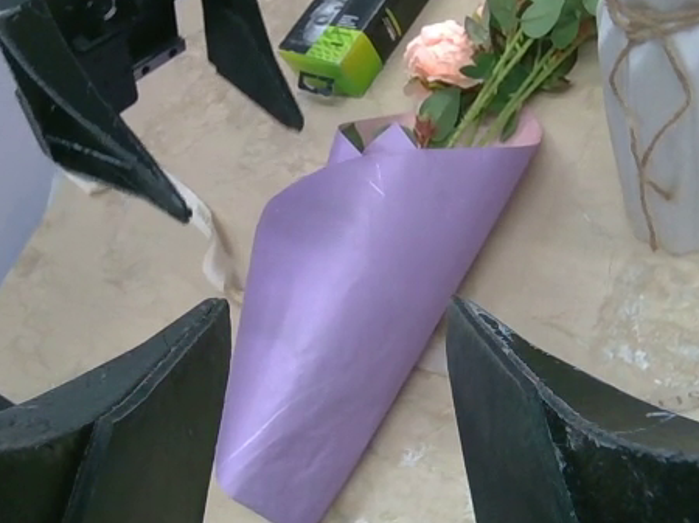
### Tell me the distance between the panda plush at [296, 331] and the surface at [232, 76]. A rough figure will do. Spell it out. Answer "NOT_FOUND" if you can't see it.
NOT_FOUND

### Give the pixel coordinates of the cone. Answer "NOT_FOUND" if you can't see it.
[361, 303]

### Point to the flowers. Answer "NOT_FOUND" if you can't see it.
[500, 8]

